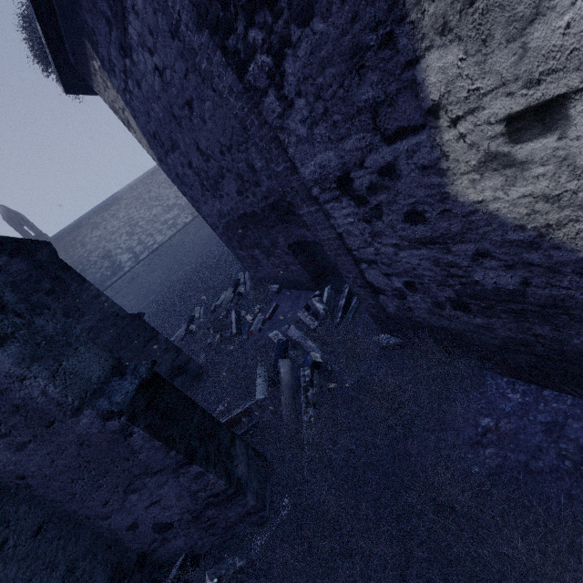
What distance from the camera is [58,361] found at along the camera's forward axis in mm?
2312

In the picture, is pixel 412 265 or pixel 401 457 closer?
pixel 412 265

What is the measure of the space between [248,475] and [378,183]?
314 centimetres

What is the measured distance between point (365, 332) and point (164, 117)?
18.0ft

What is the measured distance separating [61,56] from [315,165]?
755 centimetres

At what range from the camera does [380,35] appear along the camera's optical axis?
1.58 metres

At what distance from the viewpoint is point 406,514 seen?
2354mm

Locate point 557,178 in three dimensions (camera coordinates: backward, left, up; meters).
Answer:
(-1.49, -1.36, 0.58)

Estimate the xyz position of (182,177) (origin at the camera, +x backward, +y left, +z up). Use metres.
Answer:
(-7.35, 2.75, 2.88)

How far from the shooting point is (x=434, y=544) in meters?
2.03

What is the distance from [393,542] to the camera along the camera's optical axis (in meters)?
2.30

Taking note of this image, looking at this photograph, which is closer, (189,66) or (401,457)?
(401,457)

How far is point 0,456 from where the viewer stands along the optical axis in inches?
91.3

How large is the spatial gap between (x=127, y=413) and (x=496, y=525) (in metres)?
2.78

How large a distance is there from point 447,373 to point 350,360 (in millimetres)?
1286

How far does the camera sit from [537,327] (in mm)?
2246

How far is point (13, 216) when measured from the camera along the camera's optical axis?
25.0m

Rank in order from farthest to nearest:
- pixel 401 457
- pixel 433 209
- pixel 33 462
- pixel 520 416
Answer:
pixel 401 457
pixel 520 416
pixel 33 462
pixel 433 209

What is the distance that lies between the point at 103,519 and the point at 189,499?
81cm

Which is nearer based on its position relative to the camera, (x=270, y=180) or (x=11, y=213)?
(x=270, y=180)

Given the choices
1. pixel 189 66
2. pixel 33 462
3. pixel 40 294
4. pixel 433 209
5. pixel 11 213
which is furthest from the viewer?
pixel 11 213

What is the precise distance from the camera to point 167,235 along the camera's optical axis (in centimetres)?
2578

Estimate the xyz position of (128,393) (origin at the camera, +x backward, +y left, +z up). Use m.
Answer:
(-2.46, 1.37, -0.86)
